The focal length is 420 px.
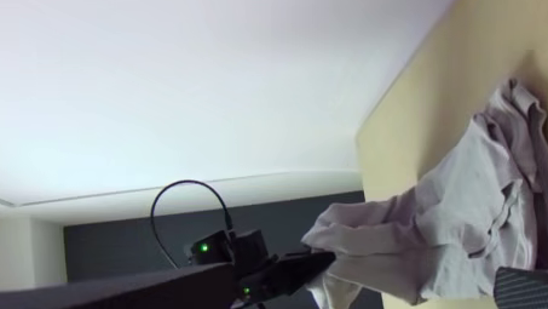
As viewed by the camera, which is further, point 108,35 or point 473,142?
point 108,35

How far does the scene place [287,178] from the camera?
151.4cm

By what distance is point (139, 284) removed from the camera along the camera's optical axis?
75 millimetres

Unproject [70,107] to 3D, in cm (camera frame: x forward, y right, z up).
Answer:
(67.2, -36.4, 8.4)

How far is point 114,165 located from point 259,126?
431 mm

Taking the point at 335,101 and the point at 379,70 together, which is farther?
the point at 335,101

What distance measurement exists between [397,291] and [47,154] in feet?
2.682

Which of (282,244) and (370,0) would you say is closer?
(370,0)

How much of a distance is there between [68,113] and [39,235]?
124.3cm

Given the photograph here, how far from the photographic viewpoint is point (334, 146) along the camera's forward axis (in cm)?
108.9

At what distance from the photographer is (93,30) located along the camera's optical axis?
476 mm

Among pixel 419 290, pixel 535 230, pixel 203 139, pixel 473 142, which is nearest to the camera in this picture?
pixel 535 230

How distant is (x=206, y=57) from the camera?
58.5 centimetres

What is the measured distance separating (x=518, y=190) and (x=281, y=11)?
0.343m

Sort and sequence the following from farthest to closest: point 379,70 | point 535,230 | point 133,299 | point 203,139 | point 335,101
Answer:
point 203,139 > point 335,101 > point 379,70 > point 535,230 > point 133,299

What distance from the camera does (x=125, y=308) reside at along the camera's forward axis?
6.6 cm

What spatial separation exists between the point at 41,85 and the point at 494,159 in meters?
0.630

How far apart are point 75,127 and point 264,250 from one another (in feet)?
1.503

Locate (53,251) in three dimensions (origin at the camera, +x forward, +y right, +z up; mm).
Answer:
(1769, -1085, -438)

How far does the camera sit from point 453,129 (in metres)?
0.494

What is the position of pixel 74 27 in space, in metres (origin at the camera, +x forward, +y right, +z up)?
(0.460, -0.256, 0.156)

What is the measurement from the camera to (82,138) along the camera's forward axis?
82.1 centimetres

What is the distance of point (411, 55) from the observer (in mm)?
620
